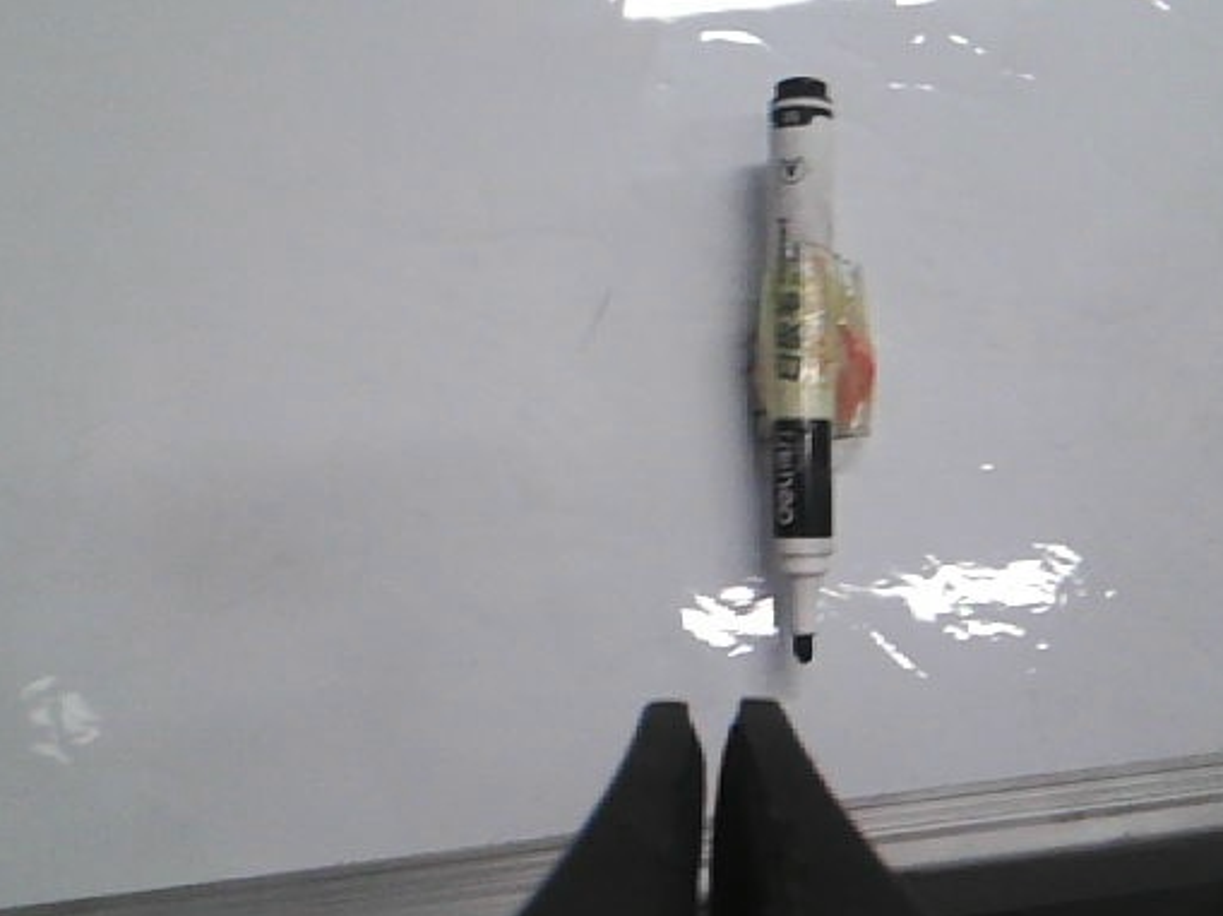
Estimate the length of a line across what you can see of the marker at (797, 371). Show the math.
Physical size: about 13.5 cm
Opposite edges: (795, 78), (800, 662)
Apparent size = sqrt((800 - 795)^2 + (662 - 78)^2) = 584 px
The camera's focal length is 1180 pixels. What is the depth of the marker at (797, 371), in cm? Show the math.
Distance from the camera = focal length * physical size / apparent size = 1180 * 13.5 / 584 = 27.3 cm
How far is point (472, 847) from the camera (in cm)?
28.2
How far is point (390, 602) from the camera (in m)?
0.285
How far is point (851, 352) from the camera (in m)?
0.282
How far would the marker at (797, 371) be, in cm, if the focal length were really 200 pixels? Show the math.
Distance from the camera = focal length * physical size / apparent size = 200 * 13.5 / 584 = 4.6 cm
